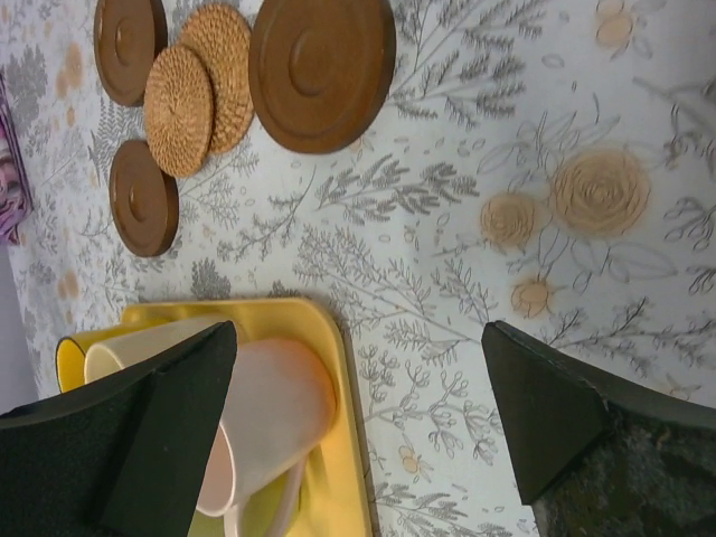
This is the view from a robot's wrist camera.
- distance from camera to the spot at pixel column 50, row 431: 6.1 cm
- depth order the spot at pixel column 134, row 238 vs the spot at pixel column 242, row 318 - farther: The spot at pixel column 134, row 238
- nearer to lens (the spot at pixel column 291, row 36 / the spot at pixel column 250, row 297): The spot at pixel column 291, row 36
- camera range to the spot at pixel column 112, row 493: 7.5 cm
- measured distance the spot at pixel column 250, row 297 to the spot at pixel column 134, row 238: 16.4 cm
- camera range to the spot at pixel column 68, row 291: 57.3 cm
